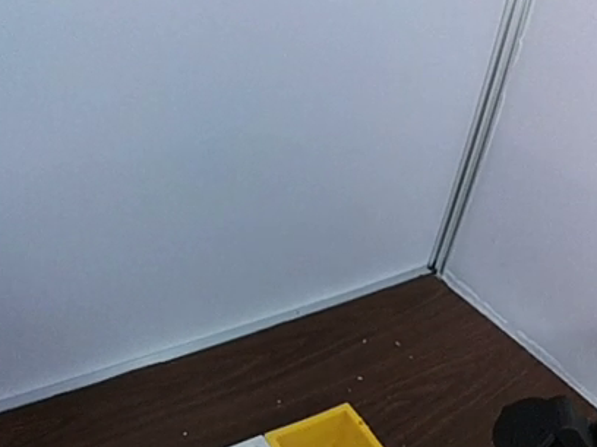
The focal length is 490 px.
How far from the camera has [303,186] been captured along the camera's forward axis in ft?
2.437

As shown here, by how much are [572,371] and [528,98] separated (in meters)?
0.515

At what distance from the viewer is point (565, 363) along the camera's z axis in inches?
31.77

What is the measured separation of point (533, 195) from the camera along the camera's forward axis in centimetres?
83.5

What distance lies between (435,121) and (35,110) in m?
0.638

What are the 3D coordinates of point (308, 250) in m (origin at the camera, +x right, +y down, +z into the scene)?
(0.016, 0.045, 0.815)

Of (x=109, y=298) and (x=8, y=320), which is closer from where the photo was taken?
(x=8, y=320)

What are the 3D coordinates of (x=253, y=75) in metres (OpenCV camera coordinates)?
(-0.058, -0.188, 0.606)

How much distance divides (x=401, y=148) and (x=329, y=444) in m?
0.494

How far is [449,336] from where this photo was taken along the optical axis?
2.739 feet

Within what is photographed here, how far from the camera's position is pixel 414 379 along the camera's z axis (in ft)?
2.412

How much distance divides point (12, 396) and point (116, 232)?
0.967 feet

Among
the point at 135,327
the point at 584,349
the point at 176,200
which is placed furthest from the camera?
the point at 584,349

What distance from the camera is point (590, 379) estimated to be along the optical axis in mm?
764

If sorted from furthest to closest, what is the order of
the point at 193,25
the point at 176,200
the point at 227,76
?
the point at 176,200, the point at 227,76, the point at 193,25

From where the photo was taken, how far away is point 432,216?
3.180 ft

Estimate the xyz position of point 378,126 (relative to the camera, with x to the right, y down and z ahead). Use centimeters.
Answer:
(12.5, -15.5, 76.5)

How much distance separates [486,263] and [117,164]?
0.728 meters

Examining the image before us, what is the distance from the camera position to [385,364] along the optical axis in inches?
29.77

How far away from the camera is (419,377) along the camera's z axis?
74.0 cm

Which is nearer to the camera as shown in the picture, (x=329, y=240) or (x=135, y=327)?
(x=135, y=327)

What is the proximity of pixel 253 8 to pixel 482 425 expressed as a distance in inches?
26.06

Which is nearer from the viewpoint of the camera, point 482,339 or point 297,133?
point 297,133
